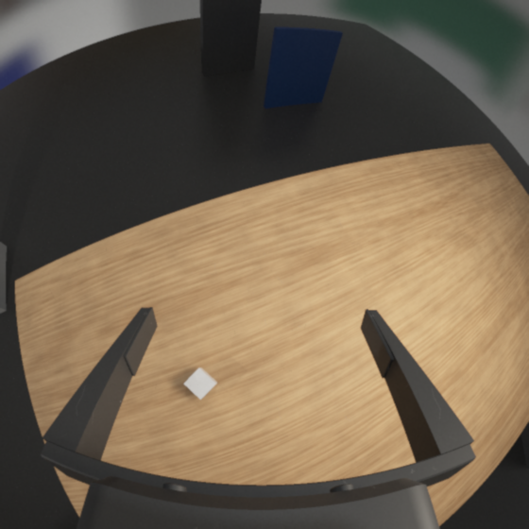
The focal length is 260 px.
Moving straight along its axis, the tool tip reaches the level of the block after 11.0 cm.
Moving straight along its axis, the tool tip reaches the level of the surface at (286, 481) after 2.1 cm.
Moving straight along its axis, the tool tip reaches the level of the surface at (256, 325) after 19.7 cm.
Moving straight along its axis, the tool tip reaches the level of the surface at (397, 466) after 2.3 cm.
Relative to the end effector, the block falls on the left.
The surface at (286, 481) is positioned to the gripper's right.
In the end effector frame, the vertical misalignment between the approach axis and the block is 19.4 cm down.
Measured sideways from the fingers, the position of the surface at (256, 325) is 0.7 cm to the left.
